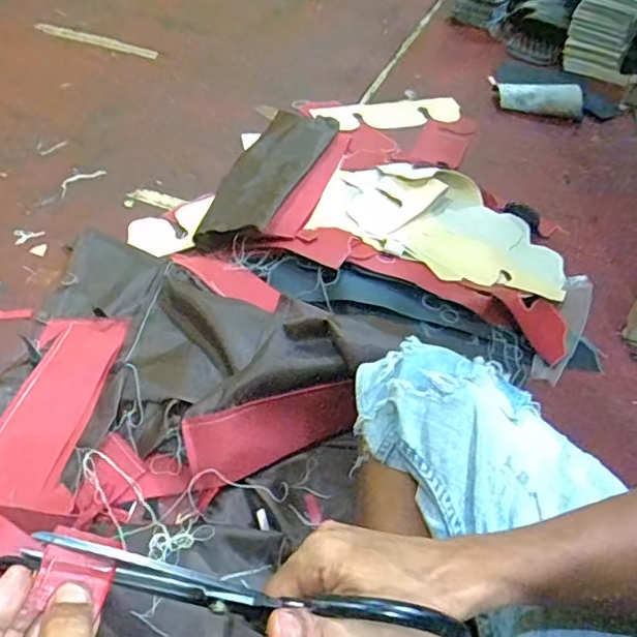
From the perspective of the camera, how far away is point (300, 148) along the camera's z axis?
1.087m

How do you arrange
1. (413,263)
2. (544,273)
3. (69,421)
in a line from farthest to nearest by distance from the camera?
(544,273), (413,263), (69,421)

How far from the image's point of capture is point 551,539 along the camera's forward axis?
13.66 inches

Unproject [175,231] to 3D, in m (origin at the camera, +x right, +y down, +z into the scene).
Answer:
(-0.228, -0.139, 0.959)

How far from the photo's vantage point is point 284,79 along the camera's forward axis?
1579 mm

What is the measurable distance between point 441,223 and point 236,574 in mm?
664

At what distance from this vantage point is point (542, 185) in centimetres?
116.0

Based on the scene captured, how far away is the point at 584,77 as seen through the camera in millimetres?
1639

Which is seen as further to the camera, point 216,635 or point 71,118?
point 71,118

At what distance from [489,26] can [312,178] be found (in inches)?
43.01

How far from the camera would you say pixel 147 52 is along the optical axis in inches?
58.76

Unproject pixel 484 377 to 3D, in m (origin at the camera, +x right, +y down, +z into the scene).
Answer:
(0.142, 0.051, 0.516)

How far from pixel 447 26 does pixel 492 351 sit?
129.5 cm

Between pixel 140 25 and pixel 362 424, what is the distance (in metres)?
1.418

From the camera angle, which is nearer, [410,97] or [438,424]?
[438,424]

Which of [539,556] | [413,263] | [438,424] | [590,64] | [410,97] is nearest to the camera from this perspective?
[539,556]

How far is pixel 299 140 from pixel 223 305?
1.592 feet

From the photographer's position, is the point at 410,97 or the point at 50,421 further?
the point at 410,97

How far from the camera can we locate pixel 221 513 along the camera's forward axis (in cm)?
59.8

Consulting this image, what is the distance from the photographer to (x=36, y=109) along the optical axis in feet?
4.049

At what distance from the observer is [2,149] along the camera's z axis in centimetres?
113.4

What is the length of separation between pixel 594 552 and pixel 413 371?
0.205 meters

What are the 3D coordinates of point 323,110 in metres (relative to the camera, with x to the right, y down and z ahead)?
(0.010, -0.440, 1.274)
